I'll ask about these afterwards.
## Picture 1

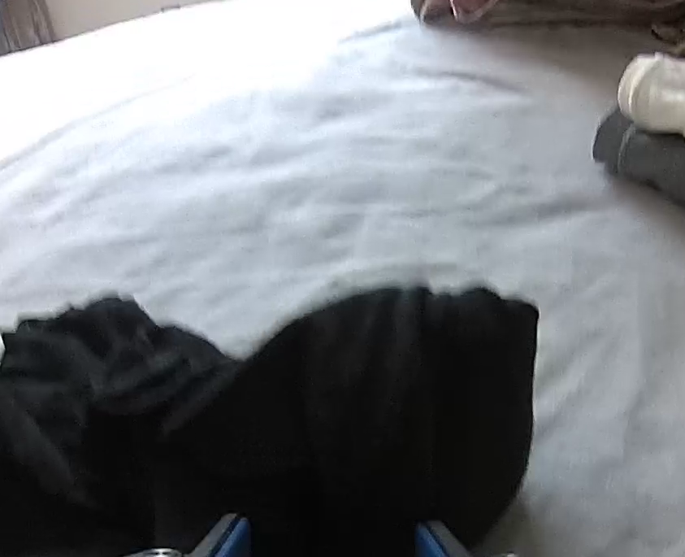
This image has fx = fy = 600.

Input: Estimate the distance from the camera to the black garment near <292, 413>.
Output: 14.9cm
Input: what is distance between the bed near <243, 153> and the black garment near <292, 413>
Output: 39.9cm
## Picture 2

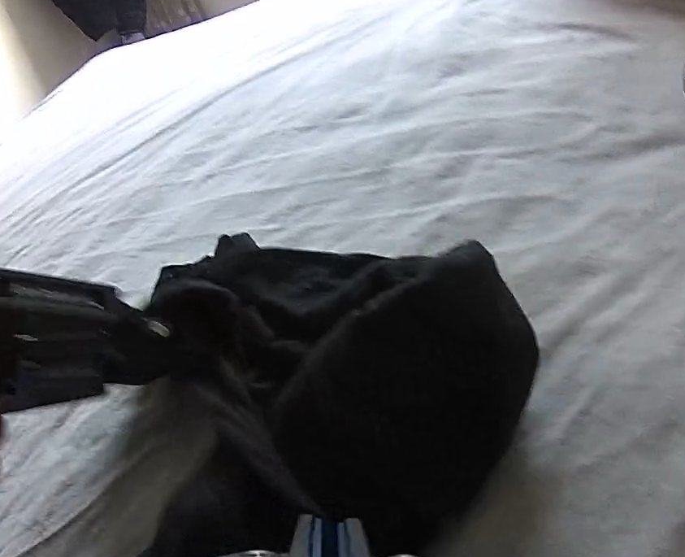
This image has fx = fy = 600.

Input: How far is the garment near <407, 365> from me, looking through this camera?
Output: 20.8cm
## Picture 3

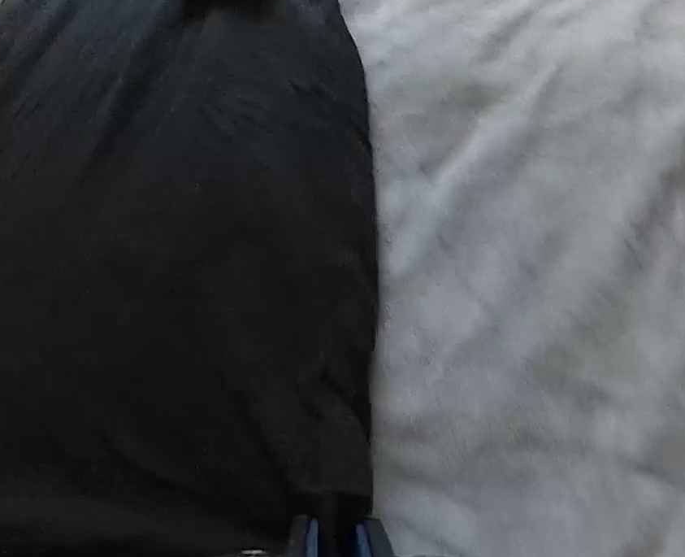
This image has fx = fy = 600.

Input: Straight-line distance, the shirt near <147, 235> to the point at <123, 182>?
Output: 4.1cm
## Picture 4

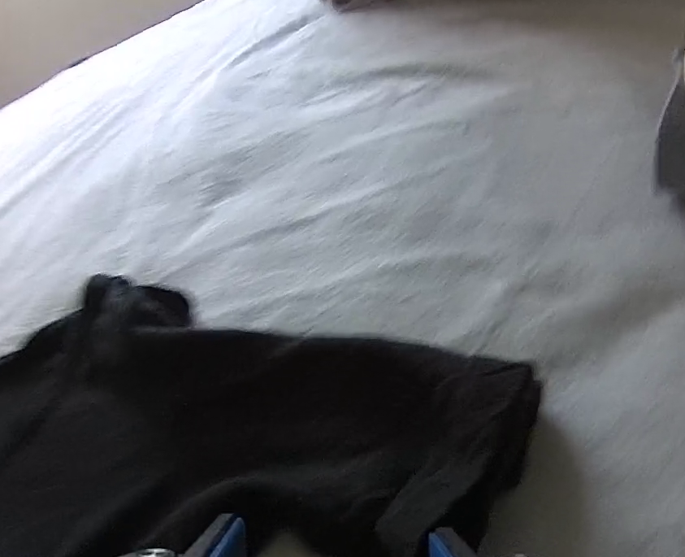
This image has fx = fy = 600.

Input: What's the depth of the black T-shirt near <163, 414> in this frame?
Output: 22.3cm
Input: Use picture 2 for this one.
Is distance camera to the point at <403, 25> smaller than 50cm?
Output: nope
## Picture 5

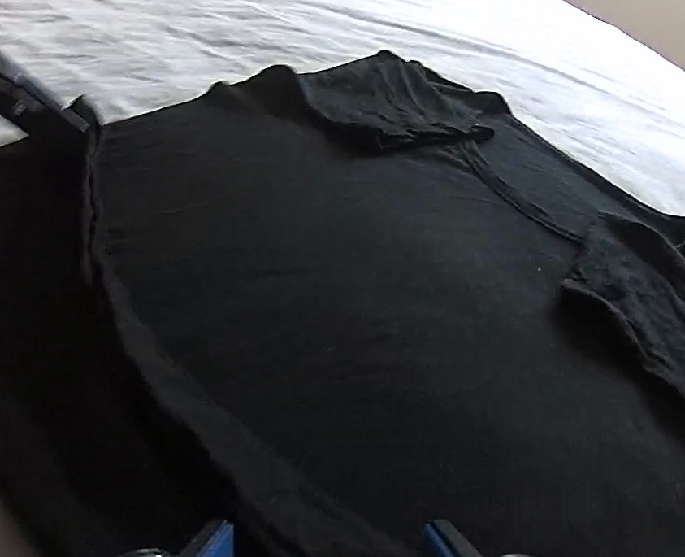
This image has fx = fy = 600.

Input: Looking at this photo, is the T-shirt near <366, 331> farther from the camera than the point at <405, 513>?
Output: yep
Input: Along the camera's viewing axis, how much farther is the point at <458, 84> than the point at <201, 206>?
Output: 22.4cm
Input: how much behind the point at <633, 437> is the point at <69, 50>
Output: 16.6cm
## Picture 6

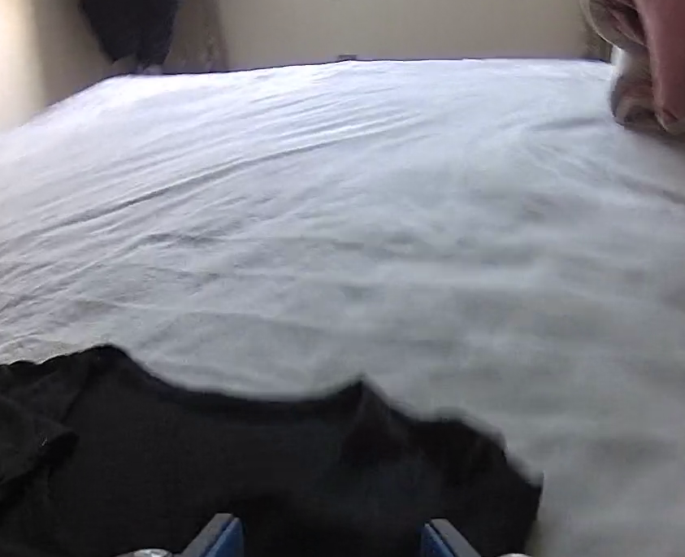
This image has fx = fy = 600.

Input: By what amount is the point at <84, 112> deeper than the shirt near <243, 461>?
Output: 112.2cm
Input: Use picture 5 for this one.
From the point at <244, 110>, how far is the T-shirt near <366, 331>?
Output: 18.3cm
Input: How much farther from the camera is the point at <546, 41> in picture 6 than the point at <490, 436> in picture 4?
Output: 201.2cm
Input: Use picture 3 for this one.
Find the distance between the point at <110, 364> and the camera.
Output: 21.9cm
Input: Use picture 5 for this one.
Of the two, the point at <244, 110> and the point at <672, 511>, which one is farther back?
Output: the point at <244, 110>
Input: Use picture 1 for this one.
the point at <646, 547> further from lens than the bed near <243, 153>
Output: nope
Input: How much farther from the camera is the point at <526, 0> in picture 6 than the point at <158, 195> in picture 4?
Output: 171.9cm
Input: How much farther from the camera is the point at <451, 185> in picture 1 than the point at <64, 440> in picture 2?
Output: 8.1cm
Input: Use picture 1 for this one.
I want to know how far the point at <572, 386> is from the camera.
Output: 24.8cm
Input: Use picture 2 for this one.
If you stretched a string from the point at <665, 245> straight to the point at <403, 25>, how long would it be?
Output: 62.3cm
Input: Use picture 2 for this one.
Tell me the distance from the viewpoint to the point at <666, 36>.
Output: 48.5cm
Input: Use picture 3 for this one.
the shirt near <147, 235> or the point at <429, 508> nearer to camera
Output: the point at <429, 508>
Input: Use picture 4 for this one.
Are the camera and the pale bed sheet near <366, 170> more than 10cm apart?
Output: yep
